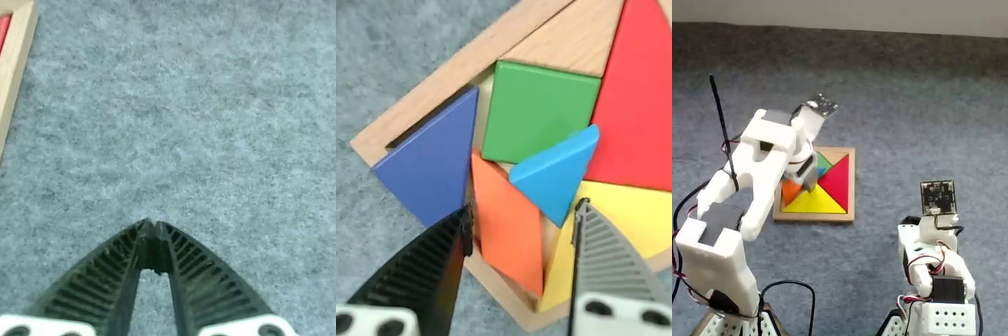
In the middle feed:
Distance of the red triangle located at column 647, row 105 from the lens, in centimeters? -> 10.6 cm.
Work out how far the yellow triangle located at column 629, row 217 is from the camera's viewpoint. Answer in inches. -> 4.8 in.
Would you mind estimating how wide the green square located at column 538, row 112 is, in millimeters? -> 34 mm.
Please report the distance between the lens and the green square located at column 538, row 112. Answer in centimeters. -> 10.8 cm.
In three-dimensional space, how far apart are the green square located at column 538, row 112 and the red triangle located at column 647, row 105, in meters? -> 0.036 m.
